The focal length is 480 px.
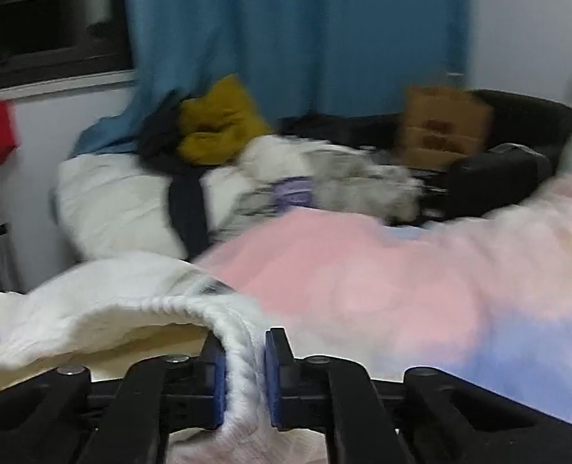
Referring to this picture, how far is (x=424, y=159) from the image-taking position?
178.5 cm

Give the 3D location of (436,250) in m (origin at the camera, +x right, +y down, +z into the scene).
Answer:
(0.218, 0.028, 0.678)

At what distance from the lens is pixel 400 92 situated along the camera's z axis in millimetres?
1951

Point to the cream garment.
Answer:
(89, 322)

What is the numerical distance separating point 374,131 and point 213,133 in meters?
0.808

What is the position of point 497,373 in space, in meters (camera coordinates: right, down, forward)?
(0.224, 0.149, 0.460)

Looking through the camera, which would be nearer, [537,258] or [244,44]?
[537,258]

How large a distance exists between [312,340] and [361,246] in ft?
0.536

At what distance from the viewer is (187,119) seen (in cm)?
132.3

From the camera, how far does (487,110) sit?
164.9cm

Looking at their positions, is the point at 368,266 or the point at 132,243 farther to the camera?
the point at 132,243

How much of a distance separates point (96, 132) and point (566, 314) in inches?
51.60

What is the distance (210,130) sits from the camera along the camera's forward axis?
129.6 cm

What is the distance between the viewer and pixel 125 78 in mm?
1525

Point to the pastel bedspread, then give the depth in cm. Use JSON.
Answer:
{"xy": [531, 283], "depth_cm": 62.5}

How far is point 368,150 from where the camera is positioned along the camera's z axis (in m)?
1.821

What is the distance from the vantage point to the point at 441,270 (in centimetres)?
61.0

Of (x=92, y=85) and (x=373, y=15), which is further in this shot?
(x=373, y=15)

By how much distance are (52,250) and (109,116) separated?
512 mm
